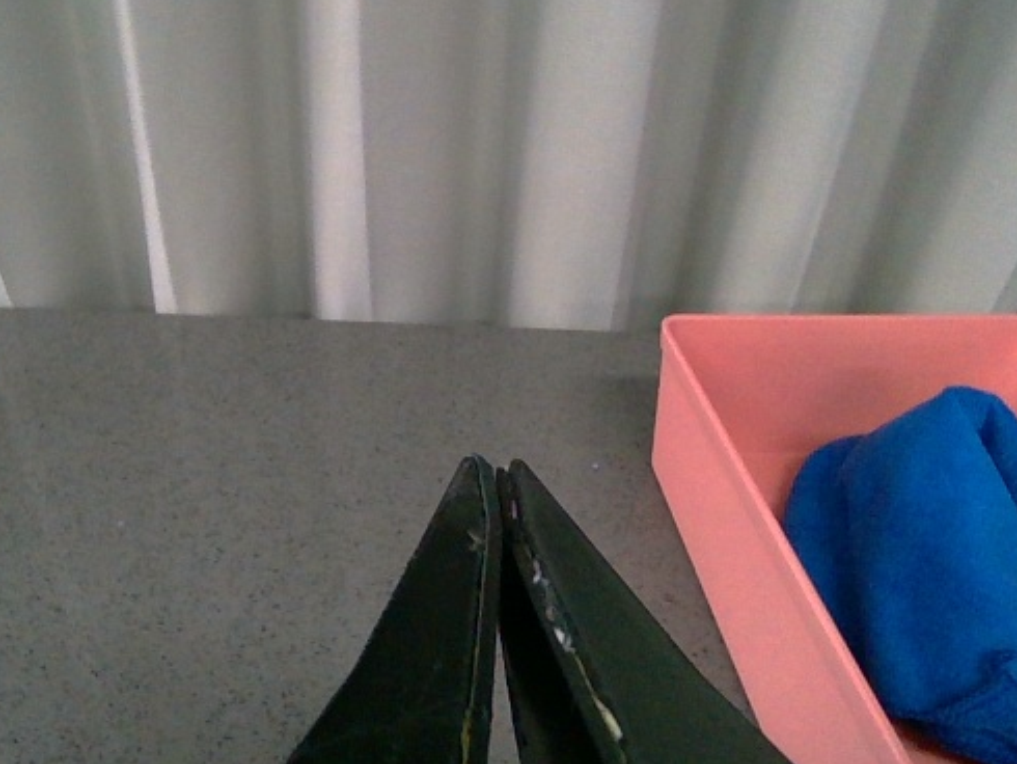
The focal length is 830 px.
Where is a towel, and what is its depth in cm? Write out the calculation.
Position in the image: (935, 567)
Edge pixels: (925, 403), (925, 735)
Size in the image = 735 - 403 = 332 px
Actual size ≈ 16.2 cm
Depth = focal length · actual size / size in the image = 830 · 16.2 / 332 = 40.5 cm
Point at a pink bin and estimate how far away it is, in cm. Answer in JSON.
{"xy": [737, 505], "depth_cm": 38.6}
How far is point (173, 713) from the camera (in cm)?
38.7
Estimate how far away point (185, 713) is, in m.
0.387
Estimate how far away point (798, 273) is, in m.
0.641
